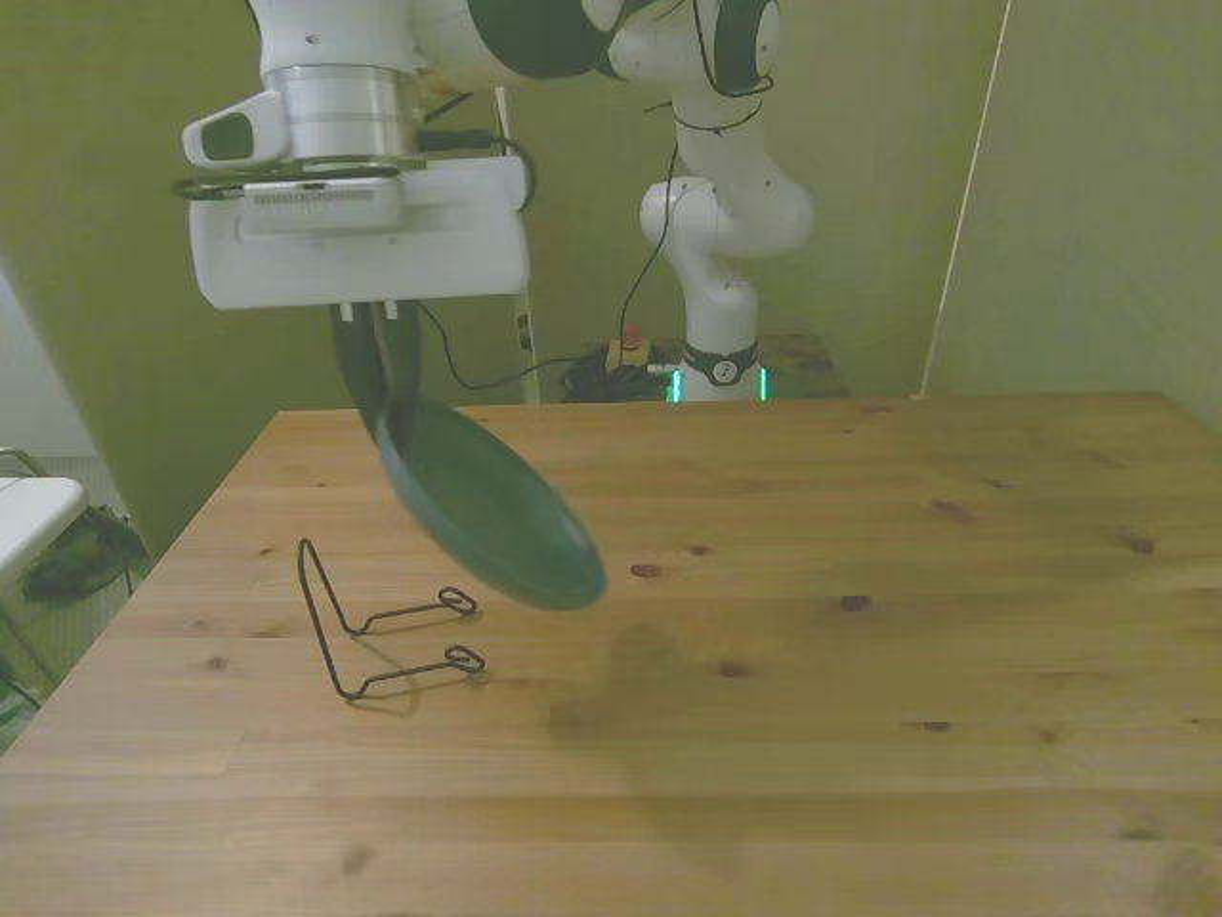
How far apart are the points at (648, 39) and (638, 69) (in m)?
0.038
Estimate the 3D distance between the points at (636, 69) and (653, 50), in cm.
3.6
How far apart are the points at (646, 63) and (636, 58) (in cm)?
1.2
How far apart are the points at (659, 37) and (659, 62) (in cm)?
2.3
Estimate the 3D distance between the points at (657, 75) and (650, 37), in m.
0.042
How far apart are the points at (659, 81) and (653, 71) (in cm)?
1.7
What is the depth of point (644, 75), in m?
0.801
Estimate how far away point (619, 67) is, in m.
0.806
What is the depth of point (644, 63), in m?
0.783
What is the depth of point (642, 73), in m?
0.799
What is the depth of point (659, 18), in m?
0.728
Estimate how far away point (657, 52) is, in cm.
76.5
